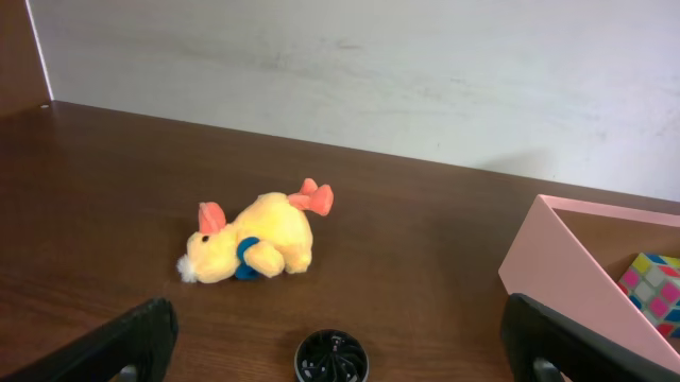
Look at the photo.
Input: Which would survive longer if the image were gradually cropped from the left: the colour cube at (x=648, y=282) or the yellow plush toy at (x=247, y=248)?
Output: the colour cube
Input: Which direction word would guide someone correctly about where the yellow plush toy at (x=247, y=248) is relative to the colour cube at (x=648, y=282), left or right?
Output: left
